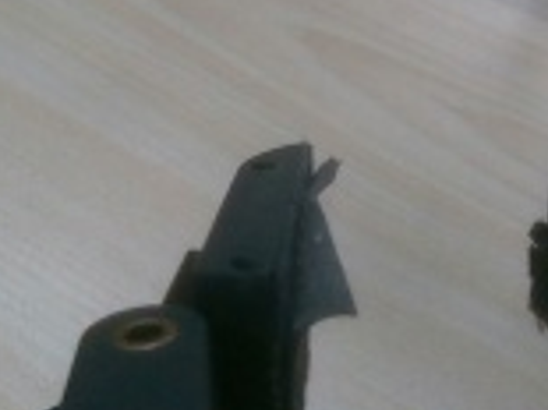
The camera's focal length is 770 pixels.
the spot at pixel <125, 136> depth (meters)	0.204
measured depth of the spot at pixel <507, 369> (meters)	0.164
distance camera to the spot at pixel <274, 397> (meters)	0.076
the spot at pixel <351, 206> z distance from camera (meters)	0.190
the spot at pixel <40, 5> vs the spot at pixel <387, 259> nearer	spot at pixel <387, 259>
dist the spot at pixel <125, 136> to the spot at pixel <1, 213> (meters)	0.035
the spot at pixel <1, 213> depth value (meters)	0.190
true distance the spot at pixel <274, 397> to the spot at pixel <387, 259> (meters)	0.109
